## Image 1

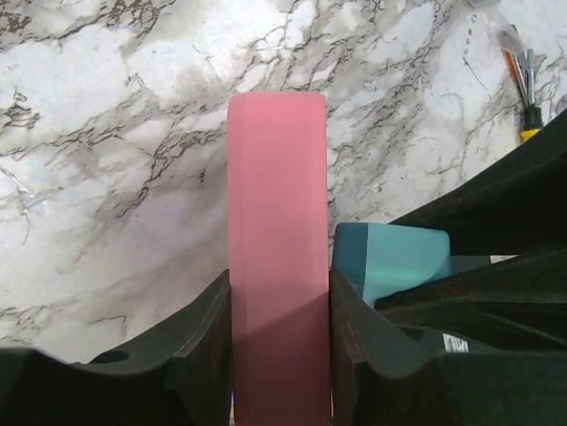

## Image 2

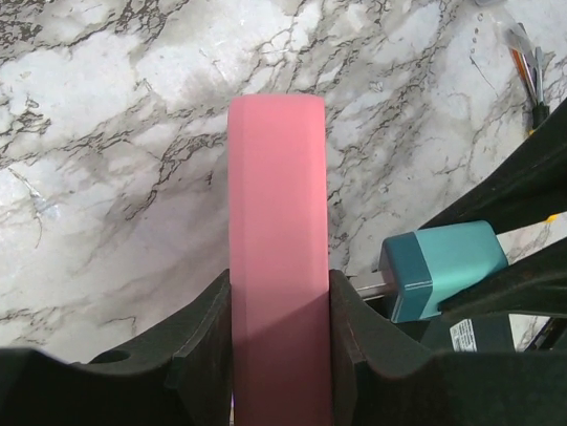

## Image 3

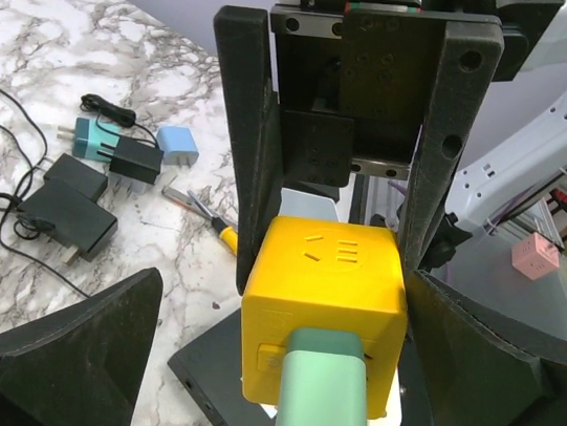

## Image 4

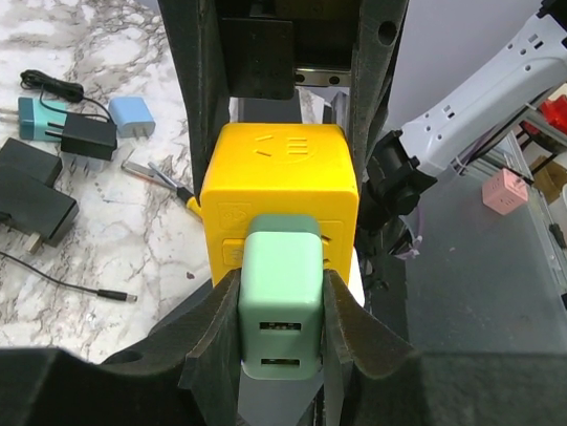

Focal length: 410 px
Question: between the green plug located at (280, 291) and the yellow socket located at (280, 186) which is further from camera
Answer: The yellow socket

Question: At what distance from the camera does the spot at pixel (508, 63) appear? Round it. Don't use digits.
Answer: Seventeen inches

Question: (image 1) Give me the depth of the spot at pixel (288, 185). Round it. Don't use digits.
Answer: Five inches

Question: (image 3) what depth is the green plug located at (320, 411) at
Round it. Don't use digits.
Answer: Four inches

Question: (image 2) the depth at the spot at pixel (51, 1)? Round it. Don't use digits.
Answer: Eight inches

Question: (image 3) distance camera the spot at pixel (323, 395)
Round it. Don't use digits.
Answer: Five inches

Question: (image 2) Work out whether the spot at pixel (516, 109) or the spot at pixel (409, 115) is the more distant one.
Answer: The spot at pixel (516, 109)

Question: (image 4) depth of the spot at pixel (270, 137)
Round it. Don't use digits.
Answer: Seven inches

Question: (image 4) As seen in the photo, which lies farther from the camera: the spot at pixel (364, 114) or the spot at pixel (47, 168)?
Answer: The spot at pixel (47, 168)

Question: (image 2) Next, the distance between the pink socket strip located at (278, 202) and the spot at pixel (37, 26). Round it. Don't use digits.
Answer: Six inches

